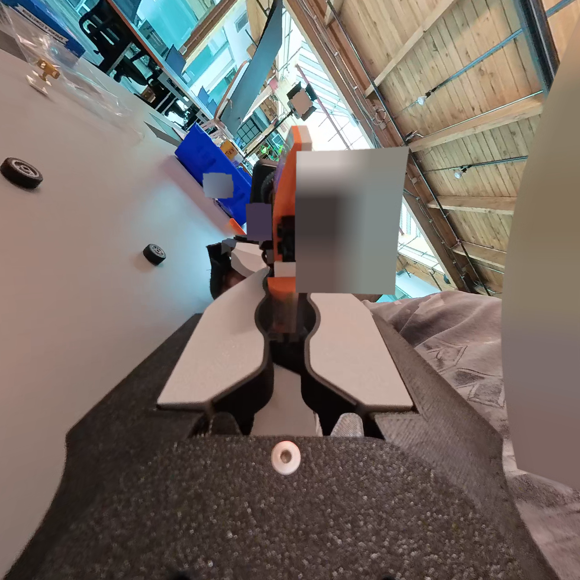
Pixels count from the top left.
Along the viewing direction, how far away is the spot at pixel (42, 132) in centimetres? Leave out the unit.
24.6
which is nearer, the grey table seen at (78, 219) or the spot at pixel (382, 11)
grey table seen at (78, 219)
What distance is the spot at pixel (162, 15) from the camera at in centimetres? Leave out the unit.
429.3
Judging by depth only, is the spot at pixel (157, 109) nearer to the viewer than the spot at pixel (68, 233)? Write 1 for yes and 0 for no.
0
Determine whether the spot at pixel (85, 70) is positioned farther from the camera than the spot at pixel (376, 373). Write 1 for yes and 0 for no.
1
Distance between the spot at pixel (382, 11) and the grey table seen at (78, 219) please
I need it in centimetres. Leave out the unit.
501.9
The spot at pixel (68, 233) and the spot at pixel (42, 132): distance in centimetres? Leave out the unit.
14.9
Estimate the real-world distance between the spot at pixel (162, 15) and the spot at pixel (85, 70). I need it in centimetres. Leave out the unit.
613.5
